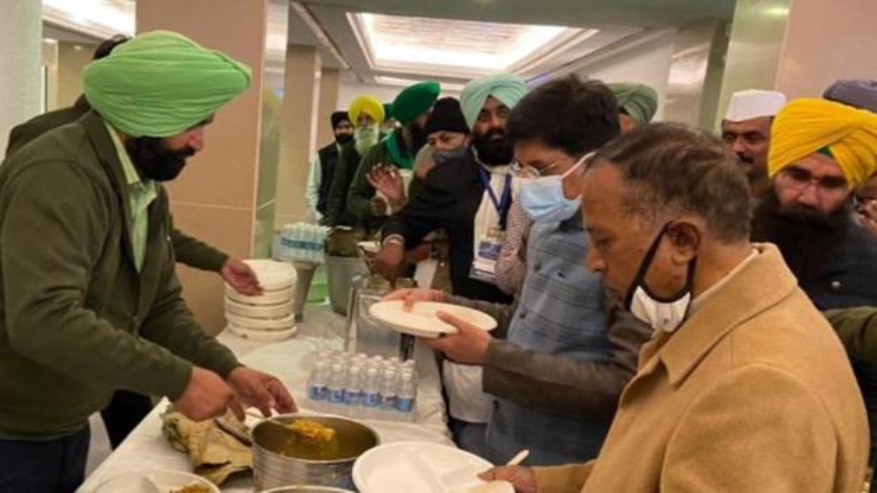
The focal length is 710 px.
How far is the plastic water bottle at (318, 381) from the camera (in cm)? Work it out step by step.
Edge pixels: (320, 360), (316, 402)
Real size ≈ 9.3 cm
Size in the image = sqrt((320 - 316)^2 + (402 - 360)^2) = 42 px
Depth = focal length * real size / size in the image = 710 * 9.3 / 42 = 157.2 cm
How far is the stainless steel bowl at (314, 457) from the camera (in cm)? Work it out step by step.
Edge pixels: (250, 441), (379, 441)
Real size ≈ 18.8 cm
Size in the image = 379 - 250 = 129 px
Depth = focal length * real size / size in the image = 710 * 18.8 / 129 = 103.5 cm
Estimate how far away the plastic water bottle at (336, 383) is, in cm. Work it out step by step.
Edge pixels: (339, 362), (333, 403)
Real size ≈ 9.0 cm
Size in the image = sqrt((339 - 333)^2 + (403 - 362)^2) = 41 px
Depth = focal length * real size / size in the image = 710 * 9.0 / 41 = 155.9 cm
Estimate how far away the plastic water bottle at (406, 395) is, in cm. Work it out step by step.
Edge pixels: (410, 370), (405, 420)
Real size ≈ 11.0 cm
Size in the image = sqrt((410 - 405)^2 + (420 - 370)^2) = 50 px
Depth = focal length * real size / size in the image = 710 * 11.0 / 50 = 156.2 cm
